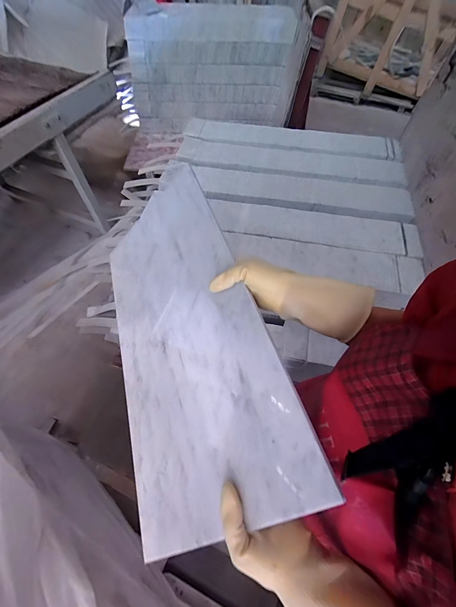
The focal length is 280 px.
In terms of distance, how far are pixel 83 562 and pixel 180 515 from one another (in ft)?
1.075

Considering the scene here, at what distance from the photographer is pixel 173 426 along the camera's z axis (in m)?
0.415

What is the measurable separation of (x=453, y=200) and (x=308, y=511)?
1293mm

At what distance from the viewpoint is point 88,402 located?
1246 millimetres

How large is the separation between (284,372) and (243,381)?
0.059 meters

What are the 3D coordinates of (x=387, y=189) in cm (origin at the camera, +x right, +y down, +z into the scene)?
(72.9, -52.1, 127.1)

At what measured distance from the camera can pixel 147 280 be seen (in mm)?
568

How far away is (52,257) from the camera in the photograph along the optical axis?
6.318 feet

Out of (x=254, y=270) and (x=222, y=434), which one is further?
(x=254, y=270)

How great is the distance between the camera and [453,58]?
0.762 m

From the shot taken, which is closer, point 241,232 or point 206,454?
point 206,454

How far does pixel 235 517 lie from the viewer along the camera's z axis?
0.302 metres

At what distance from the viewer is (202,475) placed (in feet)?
1.180

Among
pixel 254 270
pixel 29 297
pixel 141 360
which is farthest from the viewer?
pixel 29 297

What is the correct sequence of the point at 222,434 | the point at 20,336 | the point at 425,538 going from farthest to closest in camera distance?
the point at 20,336, the point at 222,434, the point at 425,538

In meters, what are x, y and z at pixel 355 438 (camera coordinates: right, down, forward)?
(0.137, 0.145, 0.298)

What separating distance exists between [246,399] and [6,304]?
6.506 feet

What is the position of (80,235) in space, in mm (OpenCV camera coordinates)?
(-1048, -485, 1980)

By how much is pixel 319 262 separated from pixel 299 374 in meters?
0.402

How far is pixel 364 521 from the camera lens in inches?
11.39

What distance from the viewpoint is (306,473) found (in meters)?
0.281

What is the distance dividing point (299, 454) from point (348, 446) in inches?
2.22

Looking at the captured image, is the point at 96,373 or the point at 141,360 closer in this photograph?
the point at 141,360
